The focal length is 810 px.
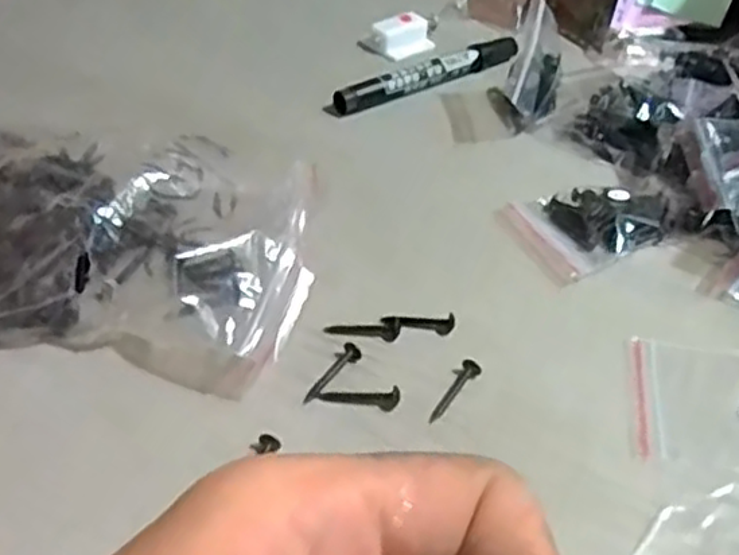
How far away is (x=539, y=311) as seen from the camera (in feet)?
1.14

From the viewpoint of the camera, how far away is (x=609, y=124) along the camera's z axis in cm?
43.6

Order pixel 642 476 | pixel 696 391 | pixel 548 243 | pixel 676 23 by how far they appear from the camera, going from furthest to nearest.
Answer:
pixel 676 23 → pixel 548 243 → pixel 696 391 → pixel 642 476

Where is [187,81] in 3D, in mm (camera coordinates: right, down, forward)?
(-101, -109, 454)

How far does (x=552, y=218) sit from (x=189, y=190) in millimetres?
178

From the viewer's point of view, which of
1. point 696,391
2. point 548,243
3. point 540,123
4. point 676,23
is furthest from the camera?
point 676,23

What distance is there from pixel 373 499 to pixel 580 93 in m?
0.37

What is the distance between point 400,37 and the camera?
51.2cm

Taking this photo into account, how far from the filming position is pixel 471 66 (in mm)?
492

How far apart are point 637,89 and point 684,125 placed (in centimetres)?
3.5

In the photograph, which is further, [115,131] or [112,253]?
[115,131]

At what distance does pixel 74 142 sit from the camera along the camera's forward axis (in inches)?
14.15

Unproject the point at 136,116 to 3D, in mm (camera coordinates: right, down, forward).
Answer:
(-115, -80, 406)

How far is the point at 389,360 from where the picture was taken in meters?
0.32

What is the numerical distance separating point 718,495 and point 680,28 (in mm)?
351

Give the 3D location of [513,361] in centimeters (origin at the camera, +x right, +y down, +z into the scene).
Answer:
(5.8, 3.4, 32.6)

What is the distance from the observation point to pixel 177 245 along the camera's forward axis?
29.9 centimetres

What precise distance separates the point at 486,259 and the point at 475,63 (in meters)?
0.17

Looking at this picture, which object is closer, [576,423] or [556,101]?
[576,423]

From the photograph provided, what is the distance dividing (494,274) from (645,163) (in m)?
0.12

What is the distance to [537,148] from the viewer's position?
0.45 m

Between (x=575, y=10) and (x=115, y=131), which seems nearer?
(x=115, y=131)

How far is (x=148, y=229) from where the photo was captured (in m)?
0.30
